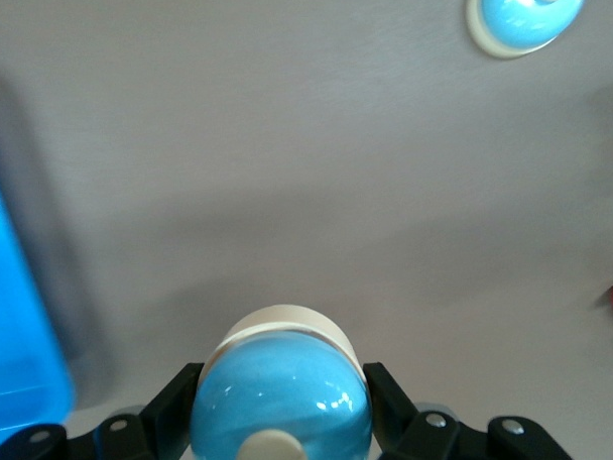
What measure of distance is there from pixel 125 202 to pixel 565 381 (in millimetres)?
376

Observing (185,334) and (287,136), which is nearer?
(287,136)

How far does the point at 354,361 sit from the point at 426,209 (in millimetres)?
177

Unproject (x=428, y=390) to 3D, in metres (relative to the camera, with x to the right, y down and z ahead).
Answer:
(0.101, 0.132, 0.318)

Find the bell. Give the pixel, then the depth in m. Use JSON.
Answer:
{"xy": [280, 396], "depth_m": 0.111}

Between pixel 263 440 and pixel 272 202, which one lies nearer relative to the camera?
pixel 263 440

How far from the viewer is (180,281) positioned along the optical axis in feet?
0.956

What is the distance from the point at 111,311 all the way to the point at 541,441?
287 mm

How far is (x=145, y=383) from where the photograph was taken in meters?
0.310

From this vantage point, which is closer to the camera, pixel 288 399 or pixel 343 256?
pixel 288 399

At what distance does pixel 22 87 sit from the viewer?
0.846ft

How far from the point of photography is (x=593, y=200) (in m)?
0.284

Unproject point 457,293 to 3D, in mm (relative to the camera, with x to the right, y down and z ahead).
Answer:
(116, 49, 298)

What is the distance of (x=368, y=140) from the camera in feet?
0.890

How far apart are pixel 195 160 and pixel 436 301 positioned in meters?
0.207

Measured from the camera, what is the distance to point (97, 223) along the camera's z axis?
0.280m

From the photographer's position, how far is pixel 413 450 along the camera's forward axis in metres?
0.092

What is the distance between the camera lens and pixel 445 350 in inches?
12.18
